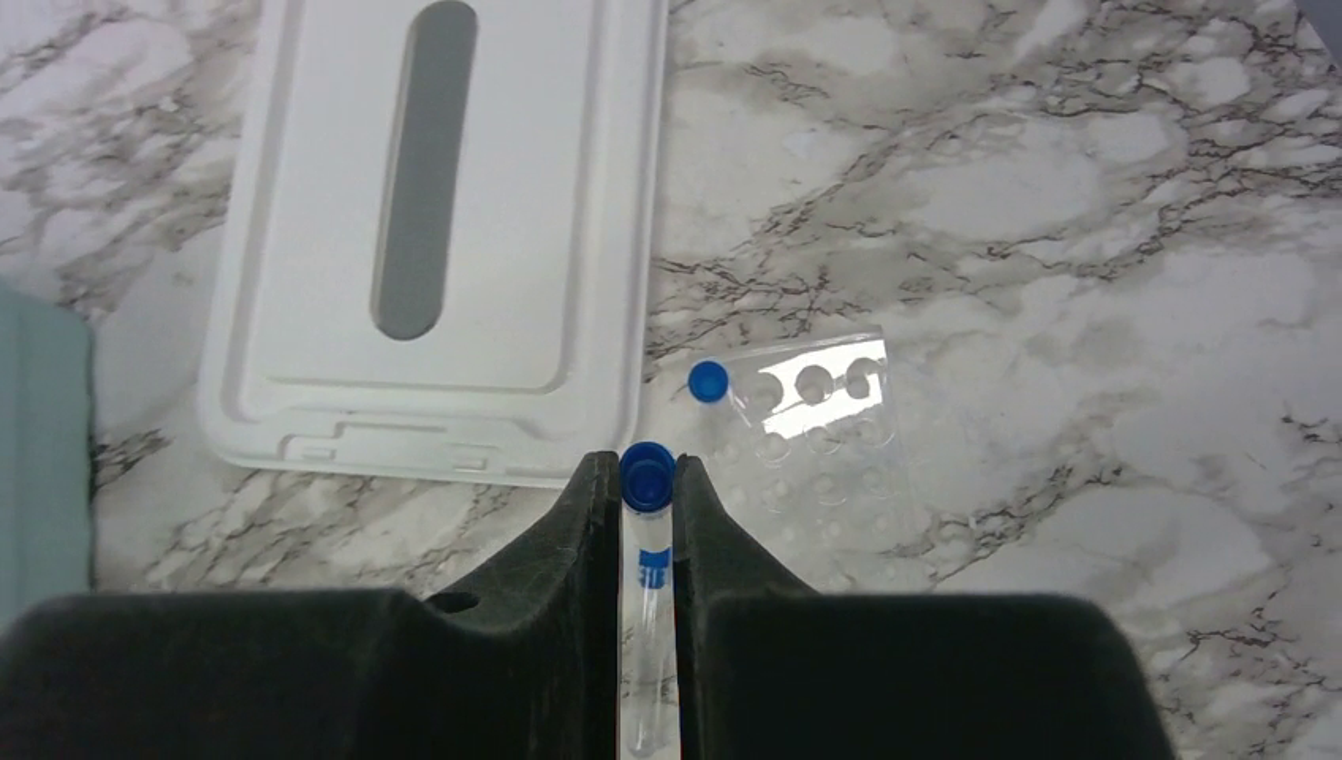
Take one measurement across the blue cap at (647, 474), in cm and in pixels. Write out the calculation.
Physical size ≈ 1.4 cm
Opposite edges: (647, 442), (647, 512)
Size in the image = 512 - 442 = 70 px
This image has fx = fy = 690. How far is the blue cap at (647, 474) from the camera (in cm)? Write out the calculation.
Distance from the camera = focal length × physical size / size in the image = 690 × 1.4 / 70 = 13.8 cm
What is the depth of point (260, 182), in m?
0.334
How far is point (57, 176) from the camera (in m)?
0.374
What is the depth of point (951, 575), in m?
0.273
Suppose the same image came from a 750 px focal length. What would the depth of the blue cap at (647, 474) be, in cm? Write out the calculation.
Distance from the camera = focal length × physical size / size in the image = 750 × 1.4 / 70 = 15.0 cm
